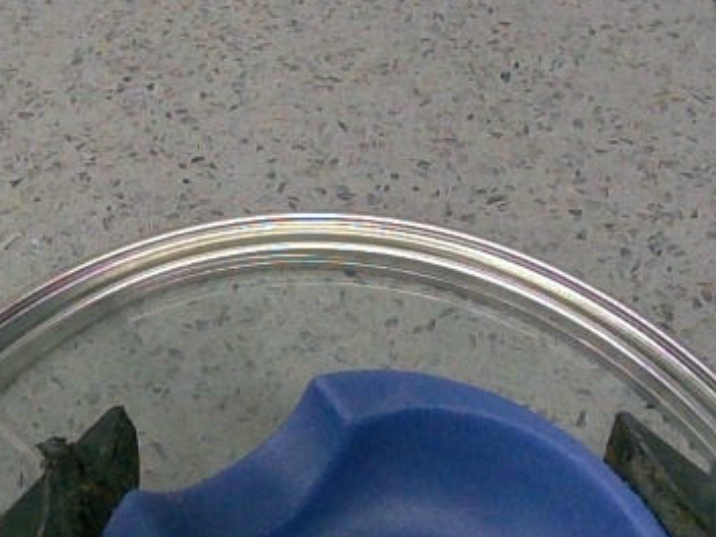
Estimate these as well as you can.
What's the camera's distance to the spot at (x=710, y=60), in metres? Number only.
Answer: 0.213
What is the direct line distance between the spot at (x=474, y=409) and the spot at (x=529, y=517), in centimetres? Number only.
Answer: 1.1
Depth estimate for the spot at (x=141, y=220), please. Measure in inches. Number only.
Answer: 6.4
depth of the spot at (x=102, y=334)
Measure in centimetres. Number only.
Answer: 14.4
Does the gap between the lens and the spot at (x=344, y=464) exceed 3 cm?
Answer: yes
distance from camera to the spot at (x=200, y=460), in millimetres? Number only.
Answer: 134
